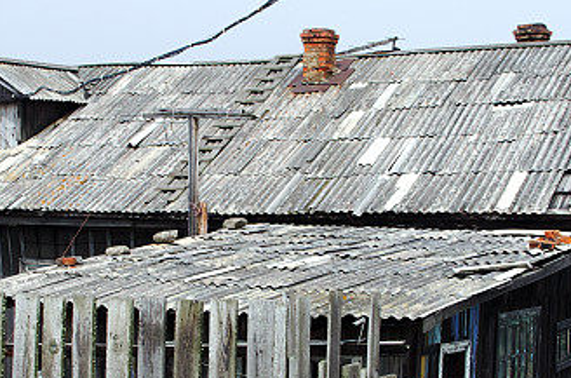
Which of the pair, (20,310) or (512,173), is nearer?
(20,310)

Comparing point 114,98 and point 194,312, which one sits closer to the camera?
point 194,312

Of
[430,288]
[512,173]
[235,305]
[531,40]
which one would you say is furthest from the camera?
[531,40]

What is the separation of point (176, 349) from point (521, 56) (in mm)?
14309

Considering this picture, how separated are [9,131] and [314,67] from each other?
16.8 ft

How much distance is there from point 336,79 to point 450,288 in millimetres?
10070

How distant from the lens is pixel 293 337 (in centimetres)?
439

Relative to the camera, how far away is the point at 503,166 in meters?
14.6

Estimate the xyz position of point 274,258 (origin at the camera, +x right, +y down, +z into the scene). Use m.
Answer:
(-0.11, 0.67, 10.62)

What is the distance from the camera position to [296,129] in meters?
17.0

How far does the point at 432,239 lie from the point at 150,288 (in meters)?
4.29

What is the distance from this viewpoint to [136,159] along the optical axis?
16.7 meters

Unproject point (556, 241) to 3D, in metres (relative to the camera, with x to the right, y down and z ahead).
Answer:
(2.72, 0.53, 11.24)

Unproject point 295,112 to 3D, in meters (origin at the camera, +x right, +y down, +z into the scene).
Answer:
(0.15, -1.19, 17.65)

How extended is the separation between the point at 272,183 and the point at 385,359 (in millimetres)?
6274

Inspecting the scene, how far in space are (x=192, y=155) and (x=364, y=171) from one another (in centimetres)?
239

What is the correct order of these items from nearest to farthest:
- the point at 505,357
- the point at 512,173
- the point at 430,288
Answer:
the point at 430,288, the point at 505,357, the point at 512,173

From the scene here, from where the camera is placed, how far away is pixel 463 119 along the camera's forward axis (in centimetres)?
1619

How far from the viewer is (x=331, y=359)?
15.3 ft

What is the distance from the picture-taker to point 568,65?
673 inches

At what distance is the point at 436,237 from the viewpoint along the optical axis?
41.1ft

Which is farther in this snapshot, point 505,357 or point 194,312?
point 505,357

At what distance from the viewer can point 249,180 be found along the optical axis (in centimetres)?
1559
